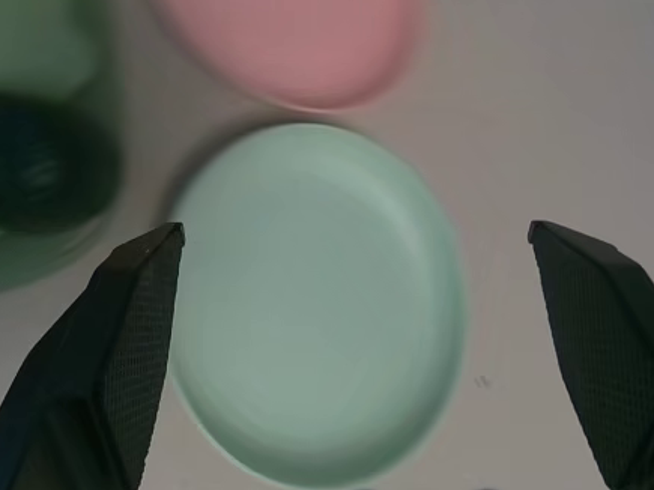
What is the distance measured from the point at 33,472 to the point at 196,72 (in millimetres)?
280

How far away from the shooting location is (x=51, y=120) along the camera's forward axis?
259 mm

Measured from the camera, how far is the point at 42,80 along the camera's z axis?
0.905 ft

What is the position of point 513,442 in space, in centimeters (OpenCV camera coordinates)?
(12.3, 13.0, 40.2)

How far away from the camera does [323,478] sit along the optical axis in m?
0.307

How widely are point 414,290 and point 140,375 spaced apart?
0.289 meters

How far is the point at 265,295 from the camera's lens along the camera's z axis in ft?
1.056

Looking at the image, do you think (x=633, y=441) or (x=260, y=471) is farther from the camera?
(x=260, y=471)

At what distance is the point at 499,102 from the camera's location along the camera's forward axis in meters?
0.445

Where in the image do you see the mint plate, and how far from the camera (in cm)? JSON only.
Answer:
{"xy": [317, 299], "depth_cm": 34.0}

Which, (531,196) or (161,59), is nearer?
(161,59)

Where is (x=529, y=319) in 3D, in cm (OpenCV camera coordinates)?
(14.4, 5.2, 42.8)

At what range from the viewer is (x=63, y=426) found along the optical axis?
0.257 feet

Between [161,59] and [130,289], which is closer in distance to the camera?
[130,289]

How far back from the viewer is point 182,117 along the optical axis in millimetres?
313

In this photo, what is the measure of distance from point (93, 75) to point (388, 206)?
184 mm

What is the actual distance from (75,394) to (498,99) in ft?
1.384

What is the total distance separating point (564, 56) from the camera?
0.492 m
